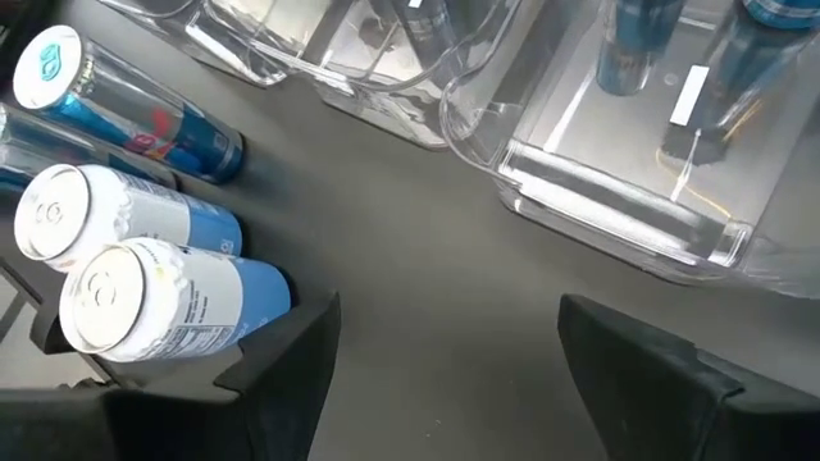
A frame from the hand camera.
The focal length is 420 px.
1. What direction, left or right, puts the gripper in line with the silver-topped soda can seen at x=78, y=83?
left
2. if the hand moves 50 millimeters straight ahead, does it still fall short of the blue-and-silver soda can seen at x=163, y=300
yes
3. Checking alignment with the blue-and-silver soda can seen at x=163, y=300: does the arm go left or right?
left
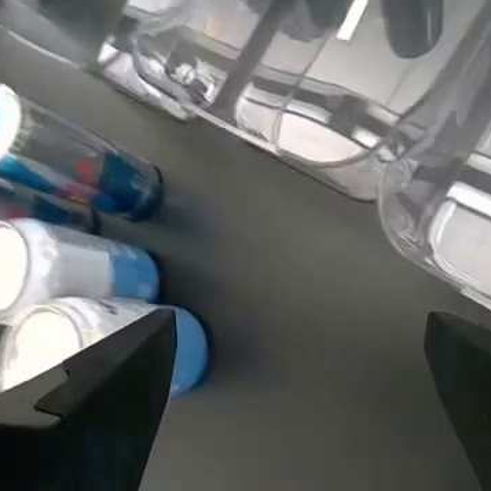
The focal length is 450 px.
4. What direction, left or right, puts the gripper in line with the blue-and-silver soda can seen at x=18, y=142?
left
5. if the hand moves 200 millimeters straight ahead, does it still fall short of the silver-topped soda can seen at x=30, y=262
no
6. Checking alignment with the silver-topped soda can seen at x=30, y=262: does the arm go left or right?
left
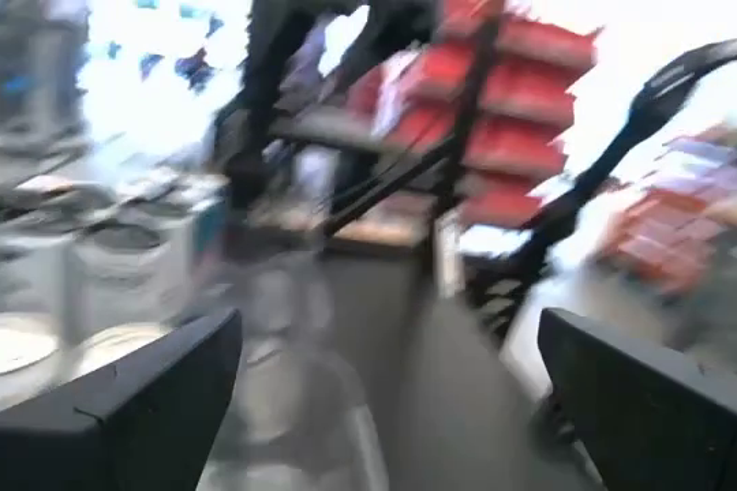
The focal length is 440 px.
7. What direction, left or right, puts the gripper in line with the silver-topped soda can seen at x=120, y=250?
left
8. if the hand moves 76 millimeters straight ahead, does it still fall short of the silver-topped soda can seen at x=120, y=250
yes
